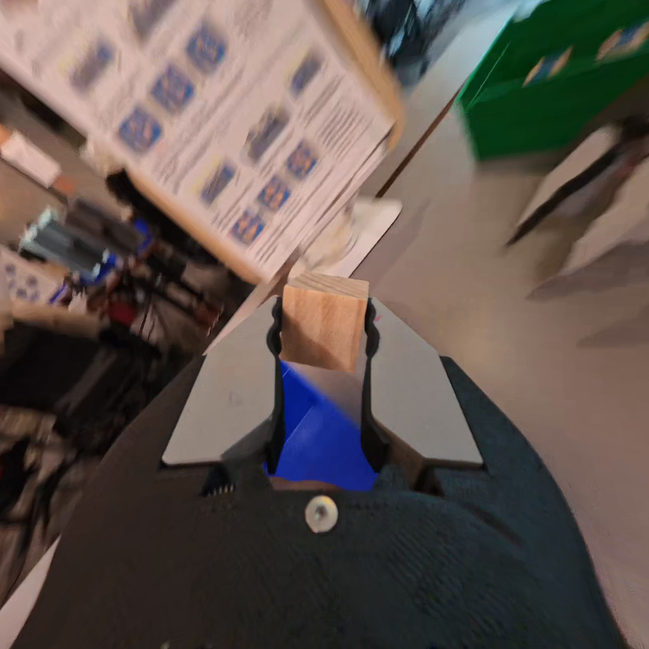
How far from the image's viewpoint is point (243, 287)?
93.02 inches

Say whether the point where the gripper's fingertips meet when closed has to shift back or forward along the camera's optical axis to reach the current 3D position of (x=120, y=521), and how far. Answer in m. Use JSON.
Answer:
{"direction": "back", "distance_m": 0.101}

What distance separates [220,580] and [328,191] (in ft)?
1.354

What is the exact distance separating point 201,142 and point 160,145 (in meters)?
0.045

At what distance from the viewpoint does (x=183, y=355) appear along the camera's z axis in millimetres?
2350

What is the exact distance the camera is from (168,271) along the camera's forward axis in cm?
228.6

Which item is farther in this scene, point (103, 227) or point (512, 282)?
point (103, 227)

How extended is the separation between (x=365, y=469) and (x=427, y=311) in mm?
211

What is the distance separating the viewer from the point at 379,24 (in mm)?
2213

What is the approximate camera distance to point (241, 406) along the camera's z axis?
0.075 metres

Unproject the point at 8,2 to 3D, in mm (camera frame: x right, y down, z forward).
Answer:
(-287, -293, 247)

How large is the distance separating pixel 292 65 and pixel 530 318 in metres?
0.408

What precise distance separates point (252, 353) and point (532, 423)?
277 mm

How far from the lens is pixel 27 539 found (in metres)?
2.184

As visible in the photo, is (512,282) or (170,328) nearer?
(512,282)

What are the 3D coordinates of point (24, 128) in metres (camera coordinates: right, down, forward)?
(-4.310, -2.818, 3.917)

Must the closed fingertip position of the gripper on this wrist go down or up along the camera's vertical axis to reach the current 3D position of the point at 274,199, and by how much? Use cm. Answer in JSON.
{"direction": "up", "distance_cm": 15.4}

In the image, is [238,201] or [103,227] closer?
[238,201]

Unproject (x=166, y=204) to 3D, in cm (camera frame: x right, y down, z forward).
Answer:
(-19.0, -14.5, 32.7)

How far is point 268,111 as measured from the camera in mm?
338

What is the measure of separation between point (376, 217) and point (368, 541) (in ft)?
1.798

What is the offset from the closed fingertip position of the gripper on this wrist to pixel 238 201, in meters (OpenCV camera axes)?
(-0.111, -0.146, 0.202)

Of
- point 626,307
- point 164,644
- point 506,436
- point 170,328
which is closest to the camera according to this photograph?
point 164,644

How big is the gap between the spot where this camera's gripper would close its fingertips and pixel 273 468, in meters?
0.271

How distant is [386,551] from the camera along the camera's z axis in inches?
1.78

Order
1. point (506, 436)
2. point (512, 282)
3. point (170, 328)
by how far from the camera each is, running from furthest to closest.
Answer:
point (170, 328) > point (512, 282) > point (506, 436)

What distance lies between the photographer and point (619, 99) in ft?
0.714
